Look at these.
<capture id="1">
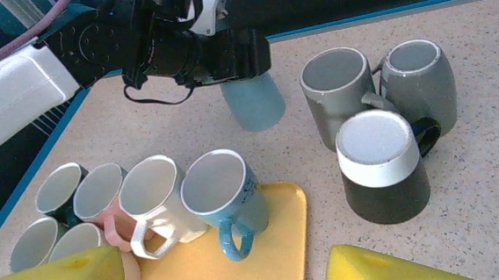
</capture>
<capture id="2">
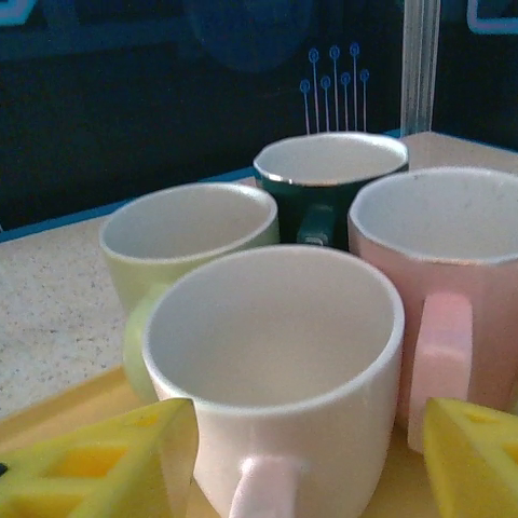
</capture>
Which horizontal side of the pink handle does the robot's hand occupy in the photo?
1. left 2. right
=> 1
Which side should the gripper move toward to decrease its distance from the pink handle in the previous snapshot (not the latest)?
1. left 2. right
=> 1
